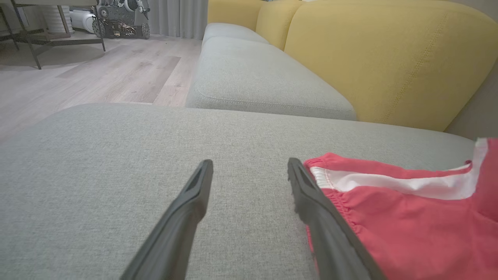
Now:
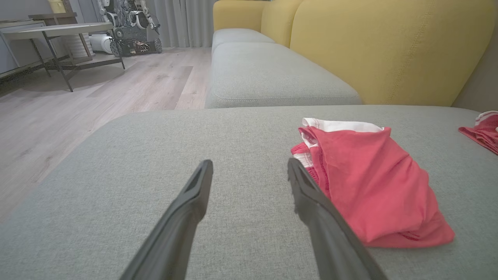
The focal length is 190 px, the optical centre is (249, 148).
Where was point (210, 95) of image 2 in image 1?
[193, 92]
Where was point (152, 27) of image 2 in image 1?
[141, 11]
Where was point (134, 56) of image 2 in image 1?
[117, 38]
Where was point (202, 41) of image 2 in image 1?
[194, 33]
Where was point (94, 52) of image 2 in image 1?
[73, 29]
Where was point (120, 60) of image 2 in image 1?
[101, 41]
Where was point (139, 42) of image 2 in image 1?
[125, 25]
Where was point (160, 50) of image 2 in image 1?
[147, 36]
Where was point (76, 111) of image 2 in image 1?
[40, 91]
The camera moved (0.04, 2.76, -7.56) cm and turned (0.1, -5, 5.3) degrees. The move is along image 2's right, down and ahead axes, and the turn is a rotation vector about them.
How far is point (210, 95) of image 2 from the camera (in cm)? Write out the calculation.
In image 1: (193, 92)
Lens distortion: small
With the camera's turn undone = (193, 92) rotated by (-0.1, 5, -5.3) degrees = (206, 98)
Parallax in x = 206 - 210 = -4 px, too small to triangulate
Depth by eye ≈ 66.8 cm
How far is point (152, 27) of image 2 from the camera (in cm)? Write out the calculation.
In image 1: (141, 11)
Lens distortion: too large to triangulate
Depth by eye ≈ 274.4 cm
